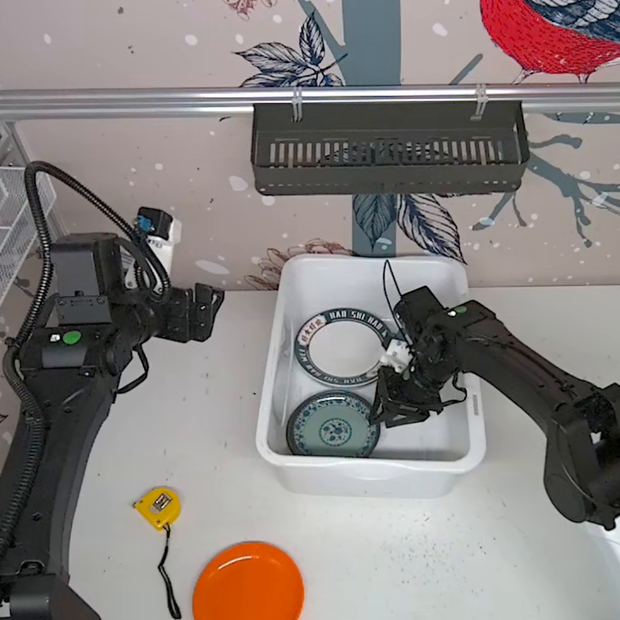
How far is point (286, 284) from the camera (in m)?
1.076
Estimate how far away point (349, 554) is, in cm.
90.4
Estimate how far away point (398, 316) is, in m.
0.894
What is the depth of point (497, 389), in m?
0.742
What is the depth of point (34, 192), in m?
0.580
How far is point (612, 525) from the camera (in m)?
0.636
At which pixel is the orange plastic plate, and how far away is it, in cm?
(249, 597), 84.6 cm
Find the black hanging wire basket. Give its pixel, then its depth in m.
(405, 147), 1.082 m
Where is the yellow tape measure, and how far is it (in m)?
(162, 506), 0.925 m
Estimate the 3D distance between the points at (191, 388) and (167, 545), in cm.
28.4
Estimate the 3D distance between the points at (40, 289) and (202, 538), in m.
0.477
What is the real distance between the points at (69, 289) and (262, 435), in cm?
35.6
